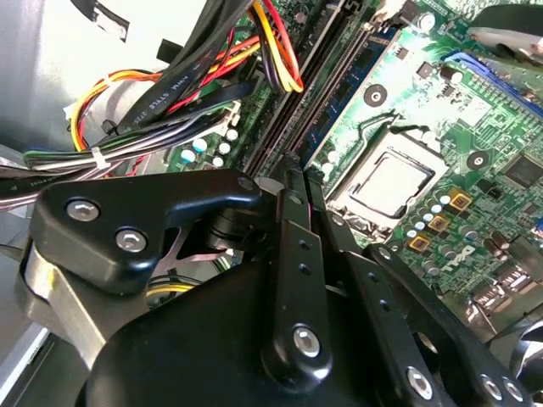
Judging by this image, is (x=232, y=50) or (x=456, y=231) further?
(x=456, y=231)

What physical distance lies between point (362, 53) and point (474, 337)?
0.417 ft

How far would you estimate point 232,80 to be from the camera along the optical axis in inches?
5.79

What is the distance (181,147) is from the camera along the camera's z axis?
0.185 m

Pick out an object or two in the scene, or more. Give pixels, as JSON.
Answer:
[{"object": "bundled cables", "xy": [170, 92]}]

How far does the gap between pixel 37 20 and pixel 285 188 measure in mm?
160

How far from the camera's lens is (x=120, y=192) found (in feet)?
0.268

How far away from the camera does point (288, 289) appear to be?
0.073 metres

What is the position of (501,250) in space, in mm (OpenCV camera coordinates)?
(151, 32, 217)

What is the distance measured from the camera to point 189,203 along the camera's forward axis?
0.301ft

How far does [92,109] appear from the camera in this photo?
0.636ft

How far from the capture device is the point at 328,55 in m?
0.158

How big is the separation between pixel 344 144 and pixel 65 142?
0.558 feet

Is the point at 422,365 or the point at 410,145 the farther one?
the point at 410,145

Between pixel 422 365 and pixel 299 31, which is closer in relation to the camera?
pixel 422 365

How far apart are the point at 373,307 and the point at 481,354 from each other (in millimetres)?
35

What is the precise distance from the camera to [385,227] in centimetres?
21.2

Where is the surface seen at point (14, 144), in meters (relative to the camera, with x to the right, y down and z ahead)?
(-0.159, -0.036, 0.208)
